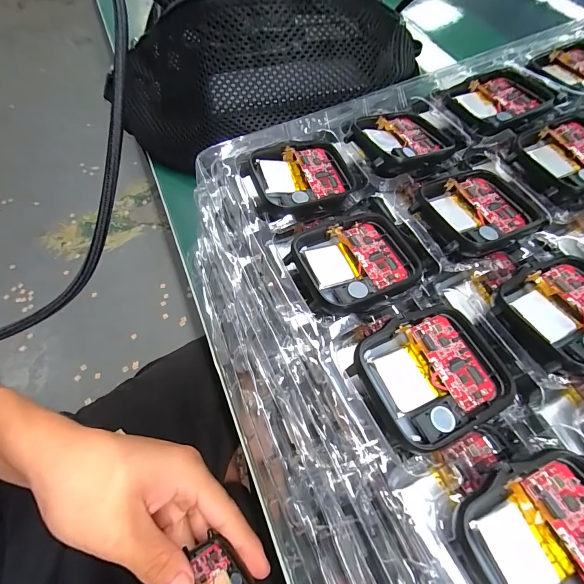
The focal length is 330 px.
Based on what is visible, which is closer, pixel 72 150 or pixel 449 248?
pixel 449 248

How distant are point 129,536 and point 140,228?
107.9 centimetres

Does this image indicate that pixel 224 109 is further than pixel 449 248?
Yes

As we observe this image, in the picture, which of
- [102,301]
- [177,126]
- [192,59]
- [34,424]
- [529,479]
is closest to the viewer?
[529,479]

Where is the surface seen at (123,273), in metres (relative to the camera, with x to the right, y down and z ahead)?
(-0.533, -0.057, 1.029)

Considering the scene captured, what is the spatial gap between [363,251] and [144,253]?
1063 mm

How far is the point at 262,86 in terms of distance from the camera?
234 mm

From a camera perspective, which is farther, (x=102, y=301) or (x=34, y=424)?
(x=102, y=301)

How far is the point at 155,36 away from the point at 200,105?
0.247ft

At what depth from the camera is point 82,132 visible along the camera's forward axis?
1302 millimetres

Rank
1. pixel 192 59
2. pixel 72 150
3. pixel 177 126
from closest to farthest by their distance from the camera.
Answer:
1. pixel 192 59
2. pixel 177 126
3. pixel 72 150

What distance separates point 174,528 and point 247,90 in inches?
12.11

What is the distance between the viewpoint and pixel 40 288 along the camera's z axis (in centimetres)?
102.0

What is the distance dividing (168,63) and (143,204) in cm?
101.4

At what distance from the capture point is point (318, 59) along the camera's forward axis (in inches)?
9.19

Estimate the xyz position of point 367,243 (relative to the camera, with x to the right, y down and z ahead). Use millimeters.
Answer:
(30, -19, 131)

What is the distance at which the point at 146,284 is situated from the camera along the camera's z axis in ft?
3.369

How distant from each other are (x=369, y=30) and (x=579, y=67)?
0.139 meters

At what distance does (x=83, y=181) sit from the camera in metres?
1.312

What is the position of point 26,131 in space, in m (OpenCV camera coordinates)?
(-1.119, -0.678, 1.376)

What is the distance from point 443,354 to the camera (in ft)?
0.353

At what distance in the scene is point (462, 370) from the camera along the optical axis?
105mm

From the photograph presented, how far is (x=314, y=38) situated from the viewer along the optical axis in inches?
8.92
